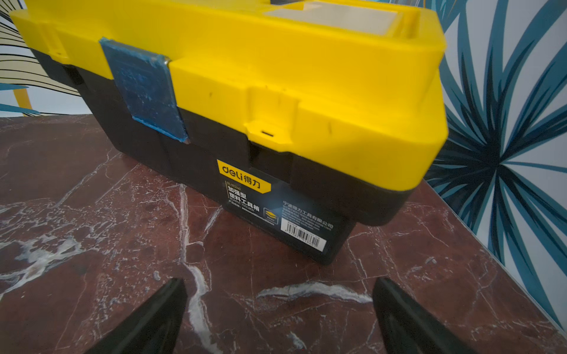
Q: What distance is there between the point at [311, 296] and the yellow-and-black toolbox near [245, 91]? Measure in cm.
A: 16.9
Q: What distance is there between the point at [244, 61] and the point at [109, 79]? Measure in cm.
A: 13.1
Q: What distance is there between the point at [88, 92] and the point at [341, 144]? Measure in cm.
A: 26.4
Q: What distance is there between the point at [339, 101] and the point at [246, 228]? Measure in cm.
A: 17.0
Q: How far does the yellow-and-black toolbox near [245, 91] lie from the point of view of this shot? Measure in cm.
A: 10.3
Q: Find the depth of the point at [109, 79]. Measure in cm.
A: 15.9
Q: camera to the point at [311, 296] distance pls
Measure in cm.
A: 18.0
